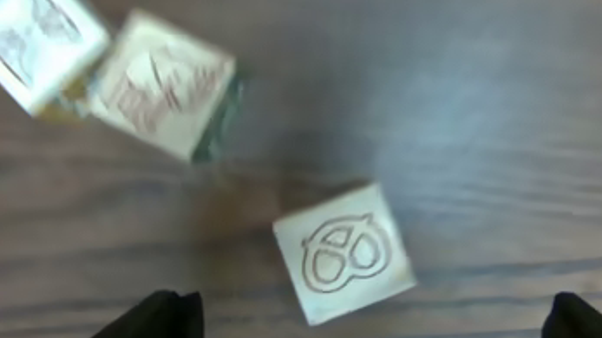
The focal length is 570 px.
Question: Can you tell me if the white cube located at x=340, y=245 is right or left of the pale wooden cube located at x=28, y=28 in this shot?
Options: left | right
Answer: right

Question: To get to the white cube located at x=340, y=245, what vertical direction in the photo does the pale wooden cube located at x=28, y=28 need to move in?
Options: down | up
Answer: down

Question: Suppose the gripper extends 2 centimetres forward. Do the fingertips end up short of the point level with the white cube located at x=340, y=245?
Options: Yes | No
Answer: Yes

